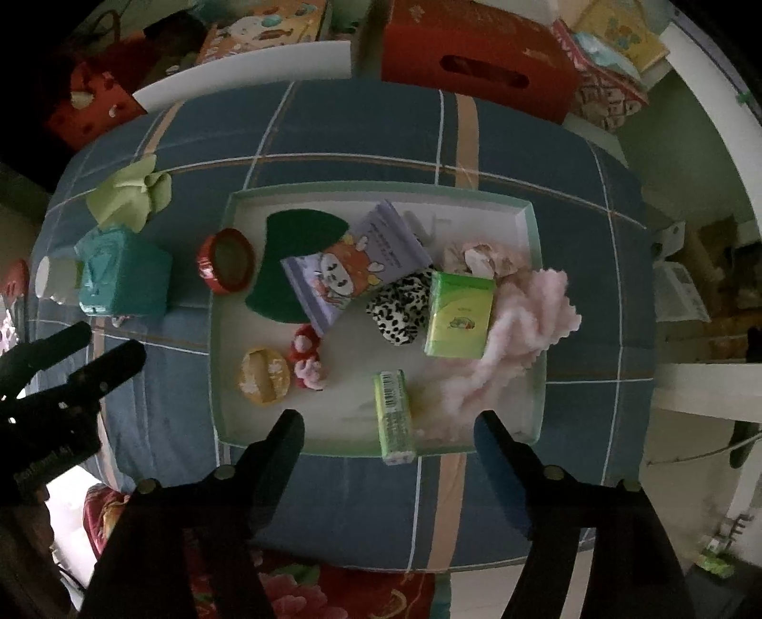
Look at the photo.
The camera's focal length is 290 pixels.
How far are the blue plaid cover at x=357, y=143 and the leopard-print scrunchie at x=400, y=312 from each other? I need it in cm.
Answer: About 20.4cm.
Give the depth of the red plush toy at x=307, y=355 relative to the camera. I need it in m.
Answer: About 0.225m.
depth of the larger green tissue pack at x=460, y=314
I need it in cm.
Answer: About 21.3cm.
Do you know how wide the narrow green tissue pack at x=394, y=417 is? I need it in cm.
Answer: About 2.3cm.
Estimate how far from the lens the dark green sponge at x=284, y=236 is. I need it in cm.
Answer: About 22.8cm.
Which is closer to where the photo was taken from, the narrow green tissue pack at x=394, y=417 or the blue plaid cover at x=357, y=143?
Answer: The narrow green tissue pack.
